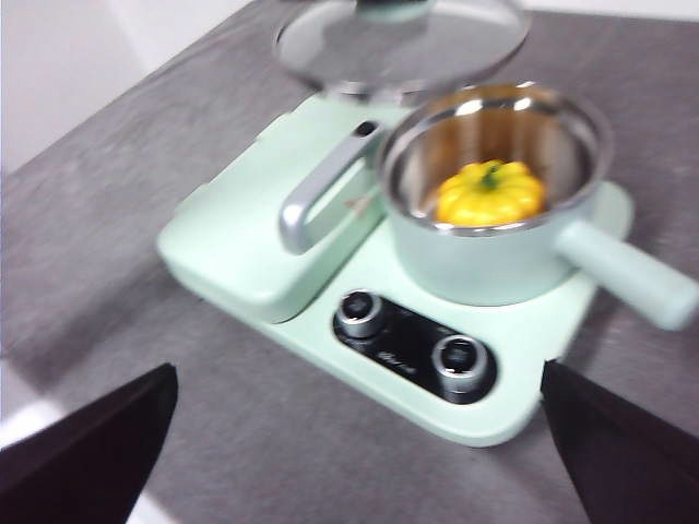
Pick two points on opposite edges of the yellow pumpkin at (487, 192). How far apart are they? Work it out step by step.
Physical size ≈ 7.9 cm
Endpoints: (436, 196), (544, 189)
Apparent size = √((544 - 436)² + (196 - 189)²) = 108 px
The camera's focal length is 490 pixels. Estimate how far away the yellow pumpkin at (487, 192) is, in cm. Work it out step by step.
Depth = focal length · physical size / apparent size = 490 · 7.9 / 108 = 35.8 cm
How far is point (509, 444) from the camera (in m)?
0.352
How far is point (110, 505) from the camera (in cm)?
9.7
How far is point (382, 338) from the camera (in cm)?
36.4
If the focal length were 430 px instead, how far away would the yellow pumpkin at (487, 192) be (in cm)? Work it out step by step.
Depth = focal length · physical size / apparent size = 430 · 7.9 / 108 = 31.5 cm
